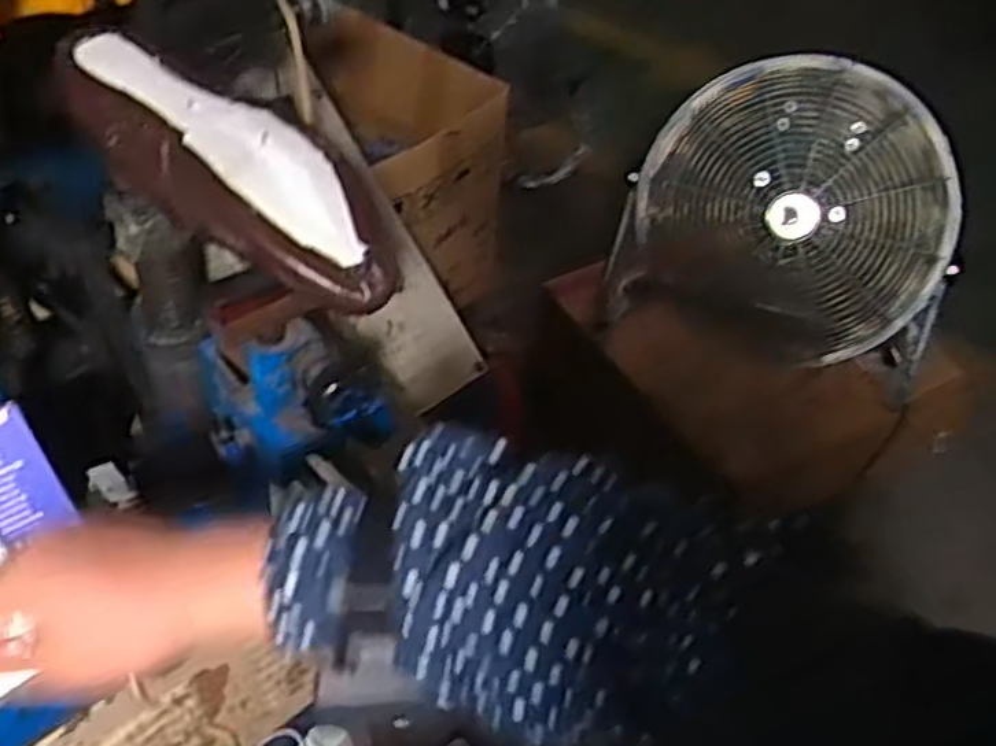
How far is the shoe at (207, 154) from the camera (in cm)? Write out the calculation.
Opposite edges: (57, 71), (400, 269)
Physical size across the line of sight ≈ 25.9 cm
Apparent size = sqrt((400 - 57)^2 + (269 - 71)^2) = 396 px
Focal length ≈ 930 px
Distance = focal length * physical size / apparent size = 930 * 25.9 / 396 = 60.8 cm
